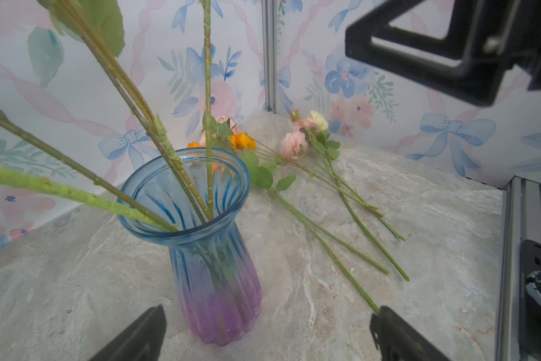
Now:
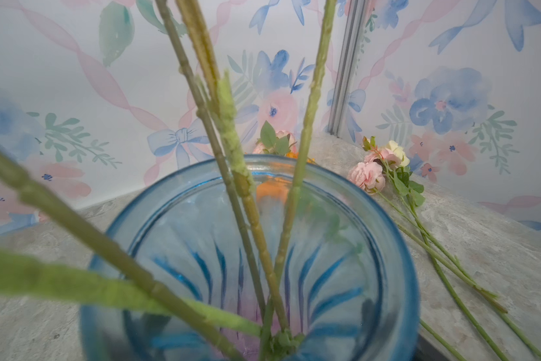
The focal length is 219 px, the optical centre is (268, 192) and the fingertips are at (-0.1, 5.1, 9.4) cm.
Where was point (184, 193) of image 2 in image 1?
[149, 176]
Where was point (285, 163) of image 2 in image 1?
[202, 150]
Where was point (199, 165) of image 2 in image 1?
[153, 161]
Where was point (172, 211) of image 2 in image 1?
[144, 187]
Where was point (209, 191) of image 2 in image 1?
[163, 173]
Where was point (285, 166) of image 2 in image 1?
[203, 152]
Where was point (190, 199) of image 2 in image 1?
[153, 179]
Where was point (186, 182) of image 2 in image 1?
[148, 170]
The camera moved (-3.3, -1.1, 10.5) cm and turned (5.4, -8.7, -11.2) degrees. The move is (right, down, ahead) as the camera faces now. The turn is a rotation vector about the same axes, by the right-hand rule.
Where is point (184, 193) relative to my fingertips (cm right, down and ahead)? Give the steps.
In image 1: (149, 176)
Lens distortion: small, but non-square pixels can throw off triangulation
Depth by eye ≈ 10.1 cm
Right of the camera = (x − centre x) × depth / focal length = (184 − 268) × 10.1 / 219 = -3.9 cm
Down from the camera = (y − centre y) × depth / focal length = (193 − 192) × 10.1 / 219 = 0.0 cm
Offset = (right, down, depth) − fingertips = (-3.9, 0.0, 10.1) − (-0.1, 5.1, 9.4) = (-3.8, -5.1, 0.7) cm
Between the fingers? no
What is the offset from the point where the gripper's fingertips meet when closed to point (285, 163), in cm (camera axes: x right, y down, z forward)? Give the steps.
In image 1: (202, 150)
Lens distortion: small
Without the rotation = (202, 150) rotated by (-5.4, 8.7, 11.2) degrees = (244, 164)
Parallax in x = 244 − 285 = -41 px
Pixels from centre = 244 − 268 = -24 px
Depth = (focal length × move right − pixels from centre × move ahead) / parallax = (219 × (-3.3) − (-24) × 10.5) / (-41) = (-722.7 − (-252)) / (-41) = -470.7 / (-41) = 11.5 cm
Right of the camera = (x − centre x) × depth / focal length = (285 − 268) × 11.5 / 219 = 0.9 cm
Down from the camera = (y − centre y) × depth / focal length = (163 − 192) × 11.5 / 219 = -1.5 cm
Offset = (right, down, depth) − fingertips = (0.9, -1.5, 11.5) − (-0.1, 5.1, 9.4) = (1.0, -6.6, 2.1) cm
Between the fingers? no
